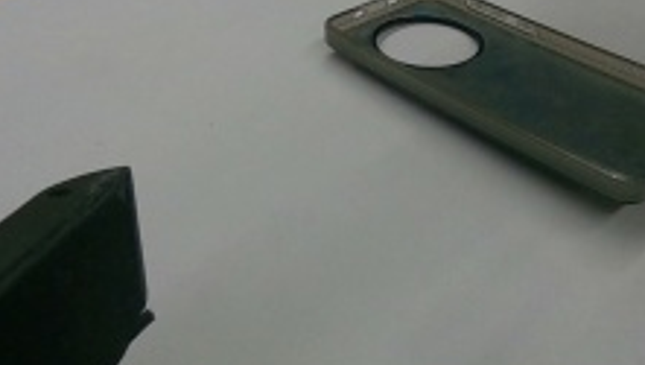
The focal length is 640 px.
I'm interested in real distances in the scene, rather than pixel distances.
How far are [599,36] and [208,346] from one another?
0.237 m

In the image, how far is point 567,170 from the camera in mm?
237

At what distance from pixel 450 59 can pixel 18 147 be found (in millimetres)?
196

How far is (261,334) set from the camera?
0.205m

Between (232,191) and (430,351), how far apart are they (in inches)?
3.95

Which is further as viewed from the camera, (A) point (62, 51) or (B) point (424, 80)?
(A) point (62, 51)

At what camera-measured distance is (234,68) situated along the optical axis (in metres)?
0.309

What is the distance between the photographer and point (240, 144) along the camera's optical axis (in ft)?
0.885

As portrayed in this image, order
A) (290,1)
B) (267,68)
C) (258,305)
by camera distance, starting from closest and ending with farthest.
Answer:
(258,305) < (267,68) < (290,1)

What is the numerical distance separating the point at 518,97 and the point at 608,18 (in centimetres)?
9.0

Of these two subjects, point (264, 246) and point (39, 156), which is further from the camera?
point (39, 156)

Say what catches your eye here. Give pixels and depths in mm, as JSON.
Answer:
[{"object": "phone case", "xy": [520, 83], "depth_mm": 281}]

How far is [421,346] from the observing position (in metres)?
0.197

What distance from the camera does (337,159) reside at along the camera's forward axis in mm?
259

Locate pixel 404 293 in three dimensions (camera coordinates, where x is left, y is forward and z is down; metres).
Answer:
(-0.027, 0.211, 0.037)

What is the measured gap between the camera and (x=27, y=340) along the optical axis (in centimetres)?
6.9

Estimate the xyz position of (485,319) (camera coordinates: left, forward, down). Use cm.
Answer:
(-5.3, 20.1, 4.4)

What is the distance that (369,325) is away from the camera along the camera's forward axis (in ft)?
0.670
